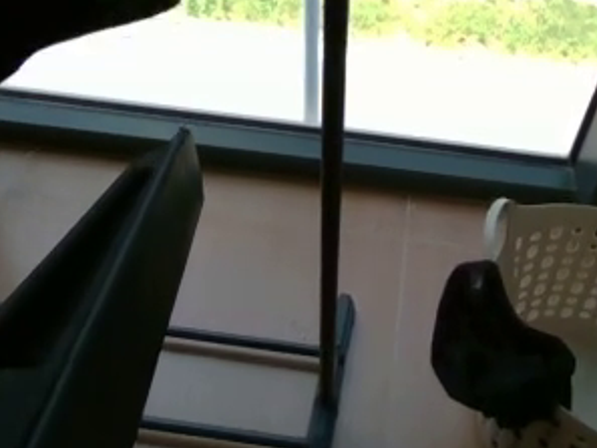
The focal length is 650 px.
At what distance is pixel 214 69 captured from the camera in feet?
4.893

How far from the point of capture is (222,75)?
4.924ft

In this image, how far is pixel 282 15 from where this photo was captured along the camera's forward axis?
1.421m

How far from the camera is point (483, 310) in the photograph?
512mm

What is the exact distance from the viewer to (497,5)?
132.7 cm
